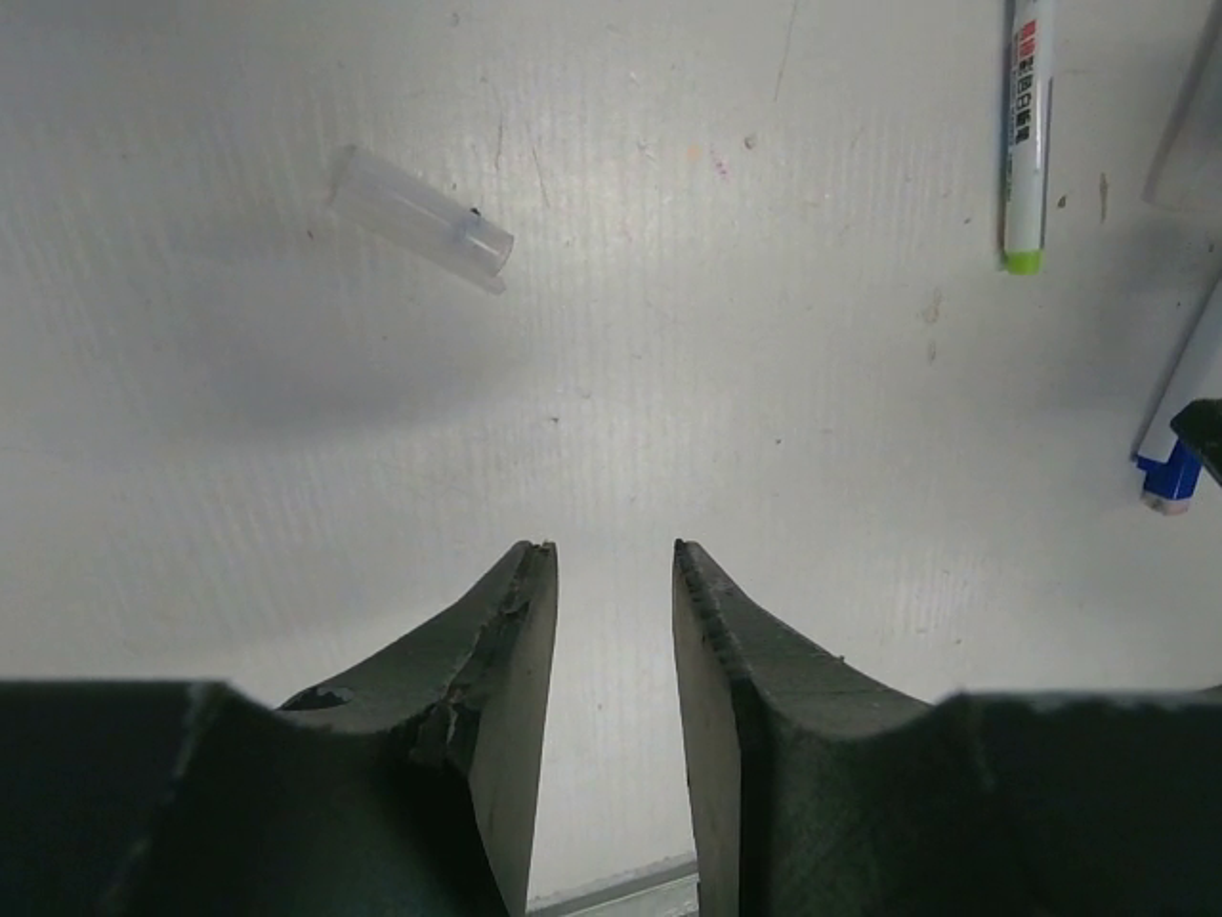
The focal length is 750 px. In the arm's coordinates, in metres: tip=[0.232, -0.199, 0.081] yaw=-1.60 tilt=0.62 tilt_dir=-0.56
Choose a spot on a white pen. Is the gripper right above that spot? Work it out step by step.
White pen: at (1033, 85)
Going straight down, the gripper lands at: (533, 453)
Offset right in the picture ≈ 0.142 m
Offset up in the picture ≈ 0.096 m
Picture right, in the arm's axes = (cos(yaw), sin(yaw)) = (cos(-1.60), sin(-1.60)) = (-0.029, -1.000)
Picture up, in the arm's axes = (-sin(yaw), cos(yaw)) = (1.000, -0.029)
Move = offset right × picture right + offset up × picture up = 0.142 × (-0.029, -1.000) + 0.096 × (1.000, -0.029) = (0.092, -0.145) m
Target = tip + move = (0.232, -0.199) + (0.092, -0.145) = (0.324, -0.344) m
Distance to move = √(0.092² + (-0.145)²) = 0.172 m
Lined up (within 0.02 m)? 0.172 ≥ 0.02, so no
